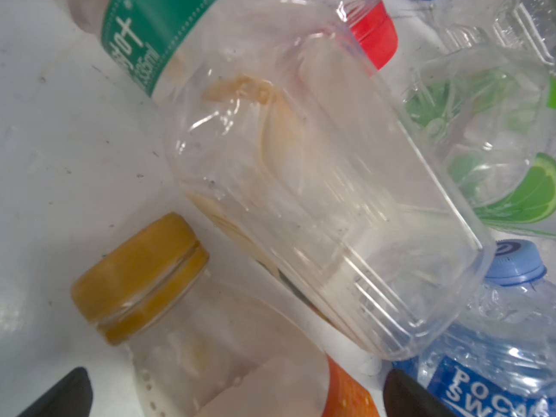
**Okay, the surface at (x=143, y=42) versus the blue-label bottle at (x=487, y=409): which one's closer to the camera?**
the surface at (x=143, y=42)

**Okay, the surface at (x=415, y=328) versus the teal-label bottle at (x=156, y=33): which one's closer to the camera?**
the teal-label bottle at (x=156, y=33)

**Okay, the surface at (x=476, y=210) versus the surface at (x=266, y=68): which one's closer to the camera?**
the surface at (x=266, y=68)

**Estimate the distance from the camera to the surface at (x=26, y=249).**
8.8 cm

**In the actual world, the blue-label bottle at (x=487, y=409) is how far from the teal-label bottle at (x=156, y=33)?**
17.3 cm

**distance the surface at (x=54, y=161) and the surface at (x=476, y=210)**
16.1 cm

